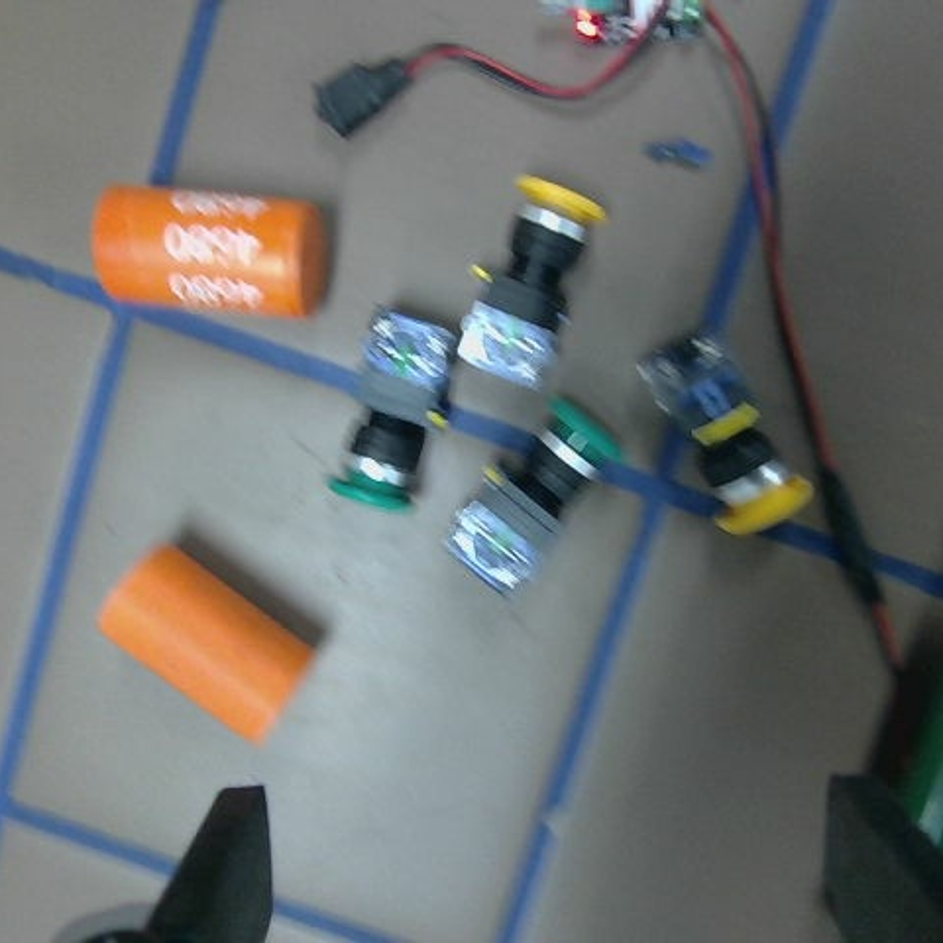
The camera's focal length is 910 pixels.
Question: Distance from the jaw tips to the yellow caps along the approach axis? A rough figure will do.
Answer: 0.22 meters

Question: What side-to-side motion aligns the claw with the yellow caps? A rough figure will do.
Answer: right: 0.02 meters

